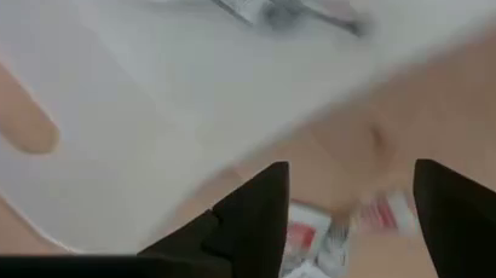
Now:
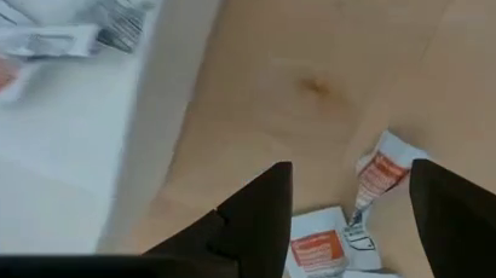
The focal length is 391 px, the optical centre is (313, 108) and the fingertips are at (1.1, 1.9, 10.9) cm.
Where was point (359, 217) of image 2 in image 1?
[345, 235]
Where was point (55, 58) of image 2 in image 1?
[217, 2]
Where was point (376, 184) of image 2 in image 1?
[373, 221]
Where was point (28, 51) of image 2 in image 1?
out of view
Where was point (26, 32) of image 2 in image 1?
out of view
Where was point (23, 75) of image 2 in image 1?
out of view
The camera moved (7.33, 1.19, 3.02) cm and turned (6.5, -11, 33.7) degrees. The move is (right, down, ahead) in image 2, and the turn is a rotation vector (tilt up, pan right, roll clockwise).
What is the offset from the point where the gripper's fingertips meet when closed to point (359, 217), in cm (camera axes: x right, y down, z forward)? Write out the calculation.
Same point in image 1: (345, 235)
Lens distortion: small
With the camera's turn undone = (345, 235) rotated by (-6.5, 11, -33.7) degrees = (508, 226)
Shift in x = 508 − 359 = 149 px
Pixels from centre = 508 − 313 = 195 px
Depth = (focal length × move right − pixels from centre × move ahead) / shift = (391 × 7.33 − 195 × 3.02) / 149 = (2866.03 − 588.9) / 149 = 2277.13 / 149 = 15.3 cm
Right of the camera = (x − centre x) × depth / focal length = (359 − 313) × 15.3 / 391 = 1.8 cm
Down from the camera = (y − centre y) × depth / focal length = (217 − 108) × 15.3 / 391 = 4.3 cm
Offset = (right, down, depth) − fingertips = (1.8, 4.3, 15.3) − (1.1, 1.9, 10.9) = (0.7, 2.4, 4.4) cm
Between the fingers? no
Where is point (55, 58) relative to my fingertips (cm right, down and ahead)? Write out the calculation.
Same point in image 1: (217, 2)
Lens distortion: small
With the camera's turn undone = (217, 2) rotated by (-6.5, 11, -33.7) degrees = (263, 95)
Shift in x = 263 − 55 = 208 px
Pixels from centre = 263 − 313 = -50 px
Depth = (focal length × move right − pixels from centre × move ahead) / shift = (391 × 7.33 − (-50) × 3.02) / 208 = (2866.03 − (-151)) / 208 = 3017.03 / 208 = 14.5 cm
Right of the camera = (x − centre x) × depth / focal length = (55 − 313) × 14.5 / 391 = -9.6 cm
Down from the camera = (y − centre y) × depth / focal length = (58 − 108) × 14.5 / 391 = -1.9 cm
Offset = (right, down, depth) − fingertips = (-9.6, -1.9, 14.5) − (1.1, 1.9, 10.9) = (-10.7, -3.8, 3.6) cm
Between the fingers? no
